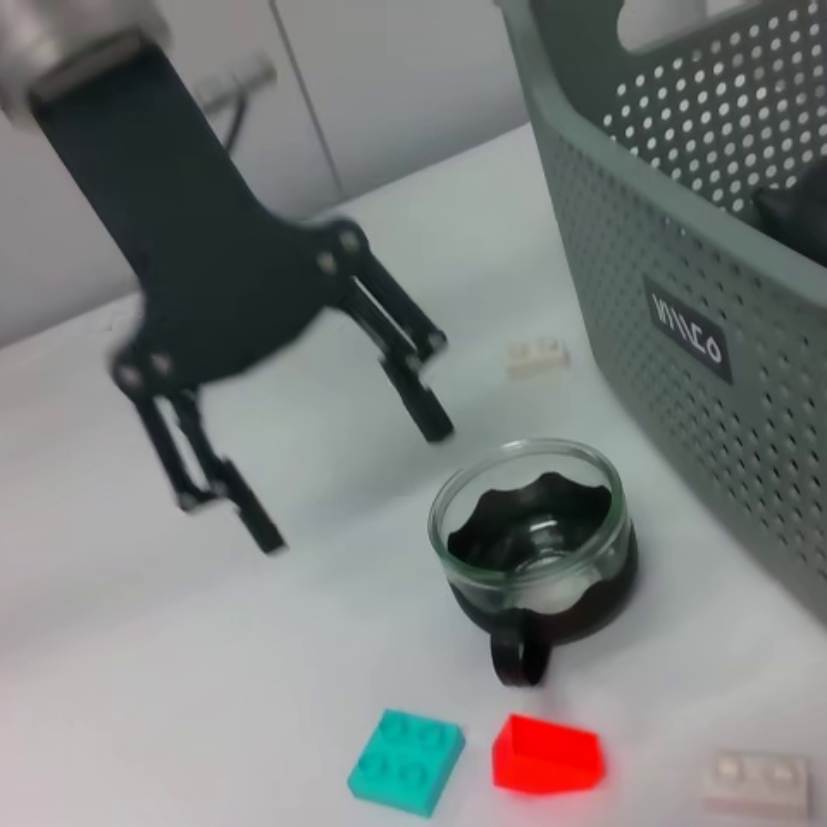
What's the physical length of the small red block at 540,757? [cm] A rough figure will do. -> 4 cm.
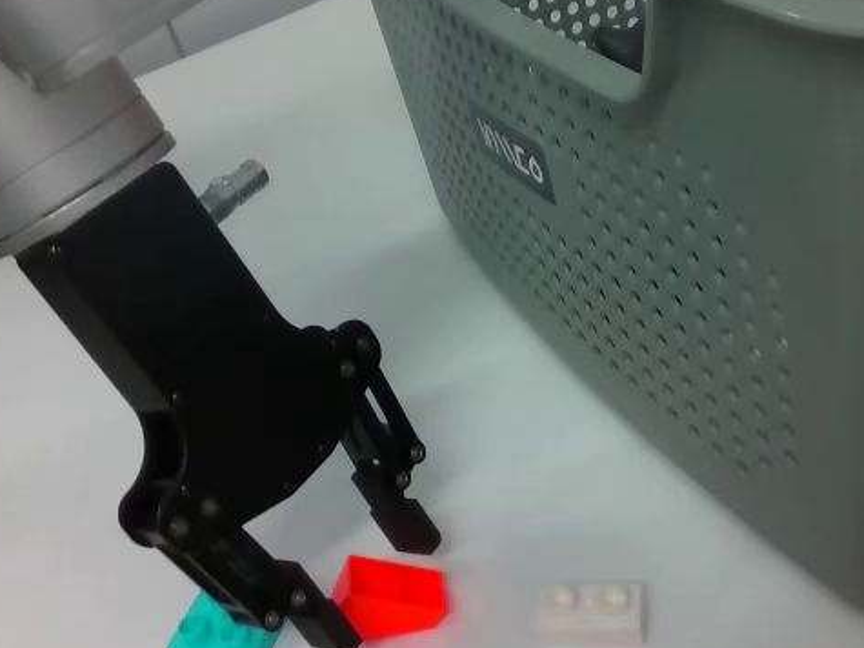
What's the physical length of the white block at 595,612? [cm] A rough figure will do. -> 3 cm.
